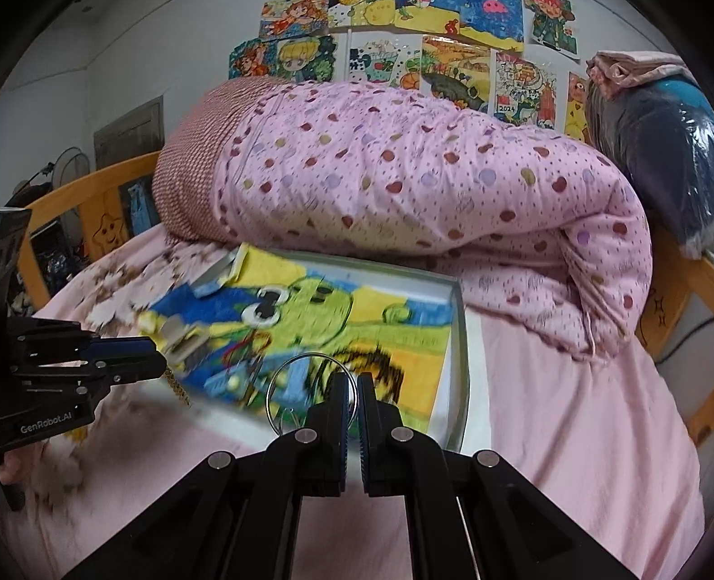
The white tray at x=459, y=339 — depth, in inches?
About 11.2 in
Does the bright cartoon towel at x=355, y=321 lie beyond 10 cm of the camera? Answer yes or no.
Yes
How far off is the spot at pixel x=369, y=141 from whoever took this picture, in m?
About 0.331 m
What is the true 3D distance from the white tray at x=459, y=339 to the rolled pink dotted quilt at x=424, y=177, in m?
About 0.184 m
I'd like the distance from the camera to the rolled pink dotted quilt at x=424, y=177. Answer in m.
About 0.291 m
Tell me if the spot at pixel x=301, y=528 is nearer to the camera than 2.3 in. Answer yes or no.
No
